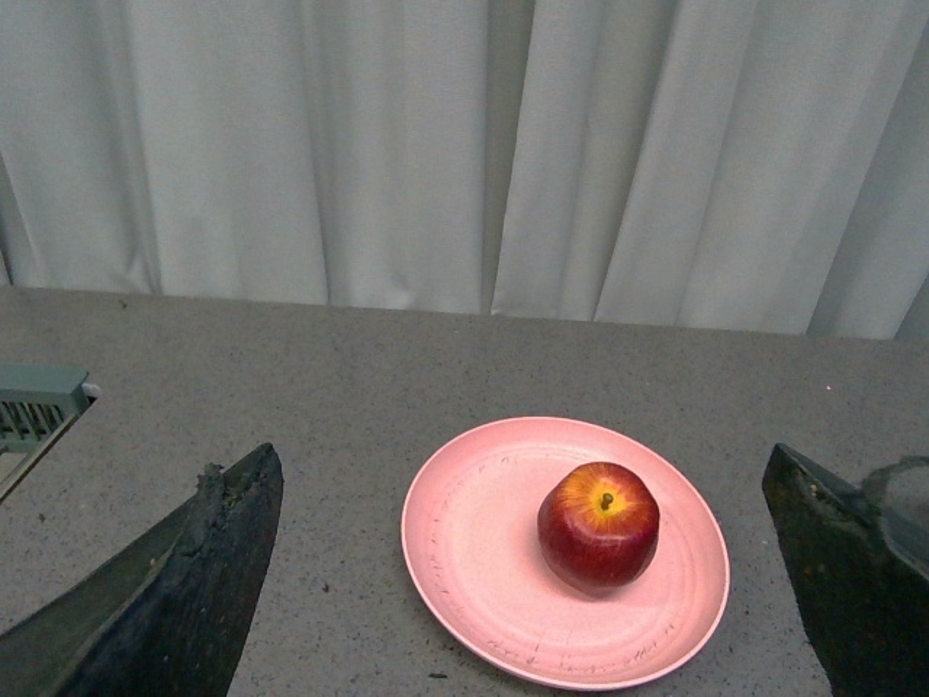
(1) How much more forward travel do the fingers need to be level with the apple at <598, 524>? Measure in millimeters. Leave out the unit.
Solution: 178
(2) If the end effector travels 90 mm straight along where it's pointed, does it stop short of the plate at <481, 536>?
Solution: Yes.
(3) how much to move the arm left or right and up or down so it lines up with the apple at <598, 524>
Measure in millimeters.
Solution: right by 74, down by 201
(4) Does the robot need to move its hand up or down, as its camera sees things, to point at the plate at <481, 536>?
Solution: down
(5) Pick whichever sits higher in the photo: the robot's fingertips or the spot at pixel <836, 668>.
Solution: The robot's fingertips.
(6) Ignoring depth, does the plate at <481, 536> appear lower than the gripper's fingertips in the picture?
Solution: Yes.
